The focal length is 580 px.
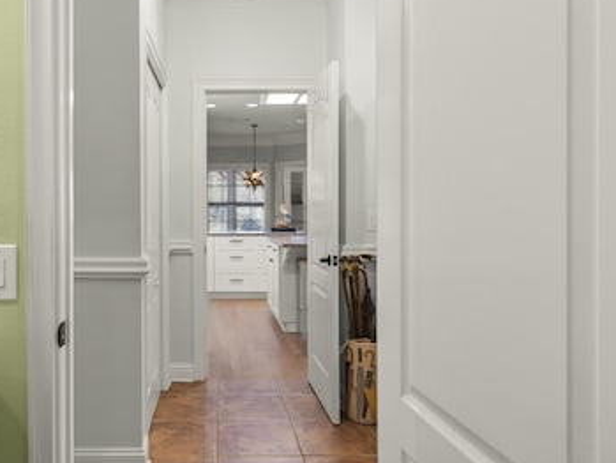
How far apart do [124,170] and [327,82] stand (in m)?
1.52

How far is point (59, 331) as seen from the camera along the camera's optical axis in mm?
1242

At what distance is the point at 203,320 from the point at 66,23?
3.09m

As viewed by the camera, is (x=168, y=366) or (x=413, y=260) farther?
(x=168, y=366)

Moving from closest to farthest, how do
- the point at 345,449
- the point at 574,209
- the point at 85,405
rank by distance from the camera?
the point at 574,209 → the point at 85,405 → the point at 345,449

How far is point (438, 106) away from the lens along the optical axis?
37.9 inches

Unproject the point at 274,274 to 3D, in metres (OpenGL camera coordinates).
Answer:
(-0.44, -0.53, -7.18)

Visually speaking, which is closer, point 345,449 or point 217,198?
point 345,449

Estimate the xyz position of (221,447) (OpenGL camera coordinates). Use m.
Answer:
(-0.45, -1.11, -2.95)

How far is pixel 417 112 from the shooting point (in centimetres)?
105

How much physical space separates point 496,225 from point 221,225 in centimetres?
972

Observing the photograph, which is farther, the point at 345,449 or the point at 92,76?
the point at 345,449

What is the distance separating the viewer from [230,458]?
282 cm

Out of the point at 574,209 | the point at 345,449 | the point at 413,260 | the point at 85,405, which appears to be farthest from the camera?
the point at 345,449

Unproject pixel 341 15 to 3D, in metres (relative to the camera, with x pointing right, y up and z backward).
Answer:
(0.19, 1.36, -3.77)

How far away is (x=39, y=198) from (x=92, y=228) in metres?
1.39

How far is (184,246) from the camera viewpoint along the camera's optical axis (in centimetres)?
403

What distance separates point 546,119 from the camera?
2.31 ft

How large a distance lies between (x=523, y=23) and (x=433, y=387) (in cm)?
57

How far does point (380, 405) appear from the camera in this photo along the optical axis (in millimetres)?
1278

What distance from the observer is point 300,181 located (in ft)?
33.7

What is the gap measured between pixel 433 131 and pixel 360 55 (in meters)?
2.87

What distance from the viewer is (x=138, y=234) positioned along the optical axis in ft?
8.40
